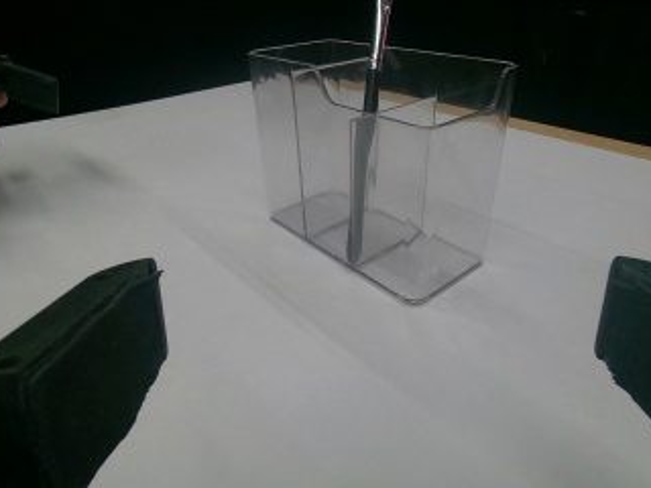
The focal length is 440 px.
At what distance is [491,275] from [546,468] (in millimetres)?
107

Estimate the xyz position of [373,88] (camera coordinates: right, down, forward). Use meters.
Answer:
(0.026, -0.083, 0.234)

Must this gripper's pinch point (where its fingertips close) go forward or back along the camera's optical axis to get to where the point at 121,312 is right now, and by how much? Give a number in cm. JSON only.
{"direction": "back", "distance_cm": 3.9}

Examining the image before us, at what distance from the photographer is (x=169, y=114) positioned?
521mm

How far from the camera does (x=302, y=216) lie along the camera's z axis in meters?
0.26

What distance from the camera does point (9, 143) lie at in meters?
0.45

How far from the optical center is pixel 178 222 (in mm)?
295

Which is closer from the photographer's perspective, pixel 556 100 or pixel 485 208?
pixel 485 208

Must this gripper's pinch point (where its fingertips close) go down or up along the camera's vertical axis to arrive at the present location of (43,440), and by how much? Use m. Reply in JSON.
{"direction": "down", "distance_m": 0.019}

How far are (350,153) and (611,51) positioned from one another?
1.97 m

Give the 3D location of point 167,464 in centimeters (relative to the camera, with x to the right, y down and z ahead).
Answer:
(-5.3, 7.4, 14.9)

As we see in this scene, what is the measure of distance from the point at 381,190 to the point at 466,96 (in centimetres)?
6.7

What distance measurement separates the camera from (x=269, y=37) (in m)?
1.02

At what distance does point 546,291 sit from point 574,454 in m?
0.09

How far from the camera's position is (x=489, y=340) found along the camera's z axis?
0.621ft

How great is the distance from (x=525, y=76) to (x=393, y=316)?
1549mm

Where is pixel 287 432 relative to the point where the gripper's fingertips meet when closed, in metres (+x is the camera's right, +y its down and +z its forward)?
(-0.026, 0.060, 0.044)

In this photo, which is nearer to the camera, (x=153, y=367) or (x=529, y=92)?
(x=153, y=367)

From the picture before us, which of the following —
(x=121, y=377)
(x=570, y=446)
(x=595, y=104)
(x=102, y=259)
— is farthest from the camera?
(x=595, y=104)

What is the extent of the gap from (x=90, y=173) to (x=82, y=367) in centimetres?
35.9

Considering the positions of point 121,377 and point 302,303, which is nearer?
point 121,377

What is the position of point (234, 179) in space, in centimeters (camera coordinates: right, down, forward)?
(-7.1, -5.1, 35.2)

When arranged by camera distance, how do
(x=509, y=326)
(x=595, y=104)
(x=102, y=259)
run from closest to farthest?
(x=509, y=326) → (x=102, y=259) → (x=595, y=104)

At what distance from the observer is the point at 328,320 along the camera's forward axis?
206mm

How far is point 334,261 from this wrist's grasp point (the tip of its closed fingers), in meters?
0.14

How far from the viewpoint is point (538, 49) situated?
1418mm

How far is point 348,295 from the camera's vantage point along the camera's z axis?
0.724ft
